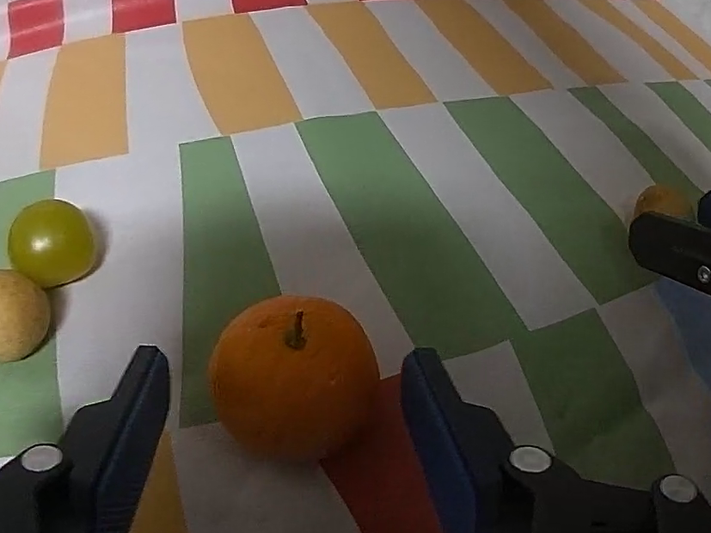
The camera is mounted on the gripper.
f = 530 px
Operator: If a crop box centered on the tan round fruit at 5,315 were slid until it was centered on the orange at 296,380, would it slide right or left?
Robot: Right.
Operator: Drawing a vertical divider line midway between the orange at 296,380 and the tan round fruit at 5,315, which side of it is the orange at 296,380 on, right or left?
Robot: Right.
